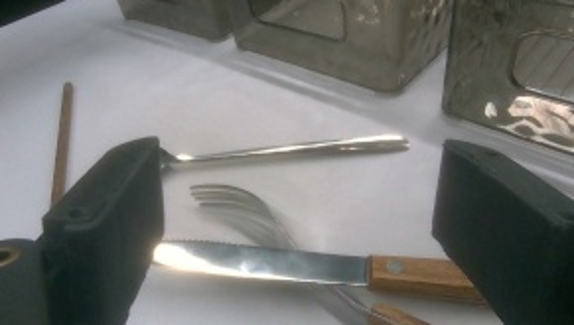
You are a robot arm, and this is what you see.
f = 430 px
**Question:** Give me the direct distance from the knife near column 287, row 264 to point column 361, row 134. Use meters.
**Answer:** 0.106 m or so.

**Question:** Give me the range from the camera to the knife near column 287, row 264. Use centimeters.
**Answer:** Its depth is about 17.3 cm.

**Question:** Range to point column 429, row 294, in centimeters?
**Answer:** The depth is 16.7 cm.

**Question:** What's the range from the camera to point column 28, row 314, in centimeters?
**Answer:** I'd estimate 5.2 cm.

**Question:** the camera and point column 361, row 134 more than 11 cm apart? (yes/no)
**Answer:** yes

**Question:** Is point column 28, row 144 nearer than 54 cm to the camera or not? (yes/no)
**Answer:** yes

